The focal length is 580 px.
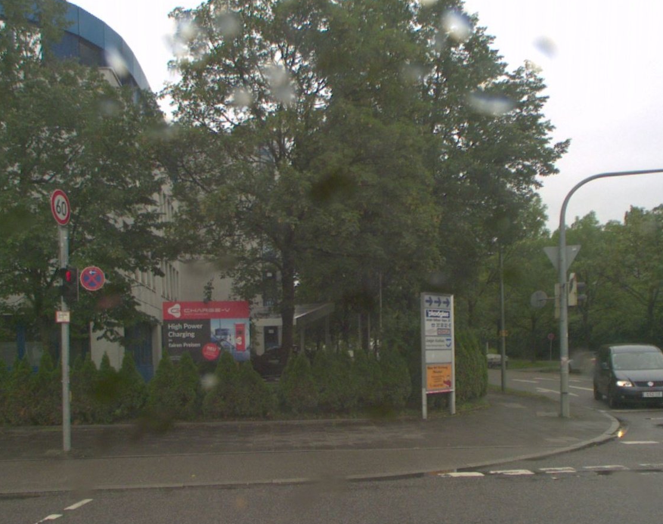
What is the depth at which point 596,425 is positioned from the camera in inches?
475

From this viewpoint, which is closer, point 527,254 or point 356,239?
point 356,239

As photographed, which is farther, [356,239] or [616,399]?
[616,399]

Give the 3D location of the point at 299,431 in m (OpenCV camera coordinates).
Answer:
(-0.66, 3.34, 11.18)

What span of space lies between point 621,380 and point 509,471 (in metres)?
10.2

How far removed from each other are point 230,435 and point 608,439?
7.03m

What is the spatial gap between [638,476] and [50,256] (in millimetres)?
11460

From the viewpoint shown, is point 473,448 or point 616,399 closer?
point 473,448

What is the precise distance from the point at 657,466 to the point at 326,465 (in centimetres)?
461

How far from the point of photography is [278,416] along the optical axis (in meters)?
12.3

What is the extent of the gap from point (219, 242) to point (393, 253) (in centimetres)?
416

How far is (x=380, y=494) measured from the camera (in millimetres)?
6386

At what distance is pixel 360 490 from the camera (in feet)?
22.0

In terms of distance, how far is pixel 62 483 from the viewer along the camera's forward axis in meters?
7.28

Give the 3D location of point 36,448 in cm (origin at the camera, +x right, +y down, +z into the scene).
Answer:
(-527, 323, 962)

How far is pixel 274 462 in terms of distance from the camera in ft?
27.4

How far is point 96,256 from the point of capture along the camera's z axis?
12110 mm

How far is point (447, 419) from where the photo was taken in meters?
12.6

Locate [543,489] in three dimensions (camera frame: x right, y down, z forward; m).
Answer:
(2.50, 2.63, 6.58)

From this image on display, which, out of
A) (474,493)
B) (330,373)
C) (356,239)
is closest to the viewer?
(474,493)

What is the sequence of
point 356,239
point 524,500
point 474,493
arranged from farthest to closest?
point 356,239 > point 474,493 > point 524,500

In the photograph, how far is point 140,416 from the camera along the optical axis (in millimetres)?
12204

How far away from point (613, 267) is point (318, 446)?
33.5m
